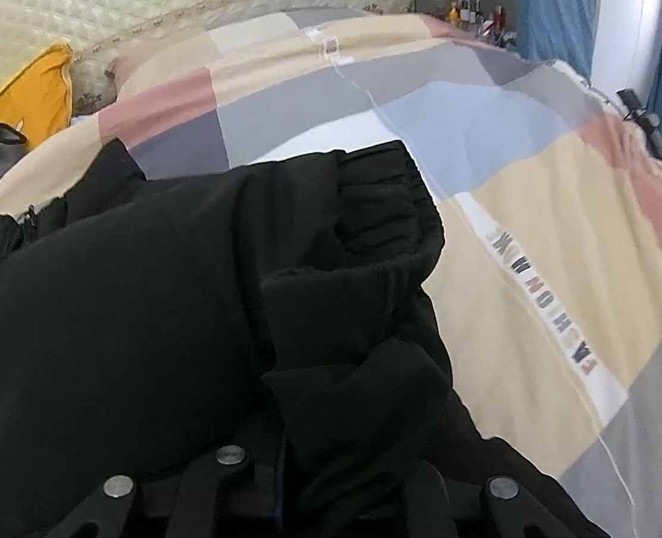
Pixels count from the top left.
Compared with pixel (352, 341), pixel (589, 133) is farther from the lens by 290 mm.
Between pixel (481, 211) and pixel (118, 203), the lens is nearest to pixel (118, 203).
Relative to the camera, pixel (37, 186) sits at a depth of 399 mm.
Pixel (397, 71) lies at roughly 477 mm from the camera.
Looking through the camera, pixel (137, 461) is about 81 mm away.
